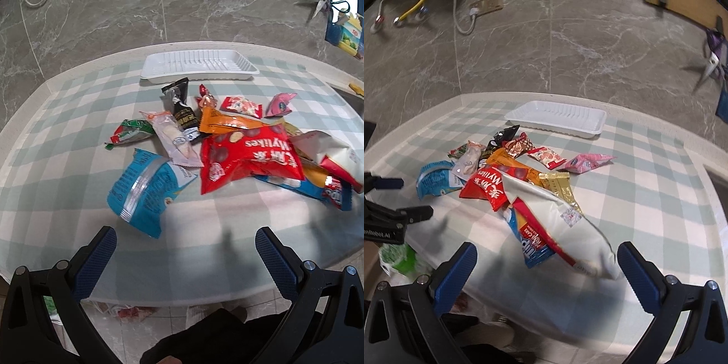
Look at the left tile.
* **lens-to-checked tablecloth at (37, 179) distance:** 216 mm
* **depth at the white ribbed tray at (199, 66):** 396 mm
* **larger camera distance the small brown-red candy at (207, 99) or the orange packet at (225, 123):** the small brown-red candy
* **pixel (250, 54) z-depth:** 423 mm
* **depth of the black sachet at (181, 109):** 224 mm
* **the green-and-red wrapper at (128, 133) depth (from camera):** 219 mm
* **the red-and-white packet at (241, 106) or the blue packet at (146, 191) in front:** the blue packet
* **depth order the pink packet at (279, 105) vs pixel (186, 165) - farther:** the pink packet at (279, 105)
